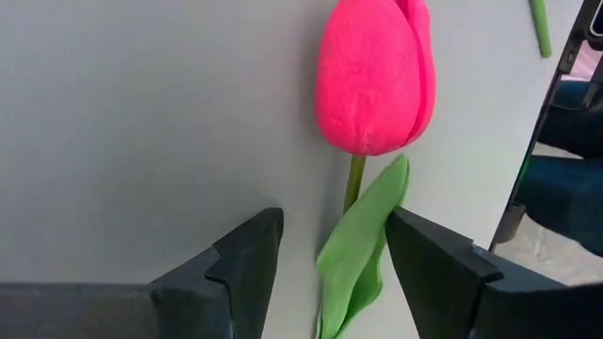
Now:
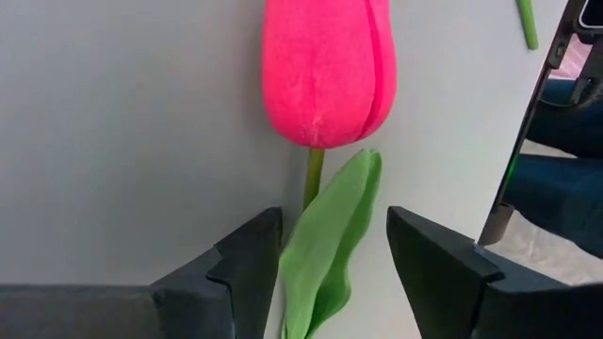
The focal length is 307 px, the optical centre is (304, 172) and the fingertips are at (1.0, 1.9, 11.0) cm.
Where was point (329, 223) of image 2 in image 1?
[369, 223]
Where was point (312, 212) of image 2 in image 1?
[352, 214]
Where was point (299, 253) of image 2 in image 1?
[337, 252]
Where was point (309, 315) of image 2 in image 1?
[348, 307]
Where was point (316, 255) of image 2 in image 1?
[353, 253]
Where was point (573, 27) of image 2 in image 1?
[584, 35]
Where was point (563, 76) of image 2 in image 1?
[578, 77]
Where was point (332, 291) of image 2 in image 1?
[365, 286]
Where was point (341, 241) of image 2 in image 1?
[377, 241]
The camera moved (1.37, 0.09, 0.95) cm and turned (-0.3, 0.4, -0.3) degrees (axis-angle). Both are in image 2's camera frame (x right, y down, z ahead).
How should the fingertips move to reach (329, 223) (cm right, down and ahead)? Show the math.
In image 1: (369, 223)
Lens distortion: small
Without the rotation = (369, 223) rotated by (0.3, -0.4, 0.3) degrees = (366, 222)
Parallax in x = 366 − 329 = 37 px
Pixels from centre = 366 − 304 = 62 px
Depth = (focal length × move right − pixels from centre × move ahead) ÷ parallax = (307 × 1.37 − 62 × 0.95) ÷ 37 = (420.59 − 58.9) ÷ 37 = 361.69 ÷ 37 = 9.8 cm
Right of the camera = (x − centre x) × depth ÷ focal length = (329 − 304) × 9.8 ÷ 307 = 0.8 cm
Down from the camera = (y − centre y) × depth ÷ focal length = (223 − 172) × 9.8 ÷ 307 = 1.6 cm
From the fingertips = (right, down, depth) − fingertips = (0.8, 1.6, 9.8) − (1.0, 1.9, 11.0) = (-0.2, -0.3, -1.2) cm
Between the fingers? yes
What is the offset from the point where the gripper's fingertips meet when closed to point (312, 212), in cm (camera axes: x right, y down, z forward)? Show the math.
In image 1: (352, 214)
Lens distortion: small
Without the rotation = (352, 214) rotated by (0.3, -0.4, 0.3) degrees = (350, 213)
Parallax in x = 350 − 312 = 38 px
Pixels from centre = 350 − 304 = 46 px
Depth = (focal length × move right − pixels from centre × move ahead) ÷ parallax = (307 × 1.37 − 46 × 0.95) ÷ 38 = (420.59 − 43.7) ÷ 38 = 376.89 ÷ 38 = 9.9 cm
Right of the camera = (x − centre x) × depth ÷ focal length = (312 − 304) × 9.9 ÷ 307 = 0.3 cm
Down from the camera = (y − centre y) × depth ÷ focal length = (212 − 172) × 9.9 ÷ 307 = 1.3 cm
From the fingertips = (right, down, depth) − fingertips = (0.3, 1.3, 9.9) − (1.0, 1.9, 11.0) = (-0.7, -0.6, -1.1) cm
Between the fingers? yes
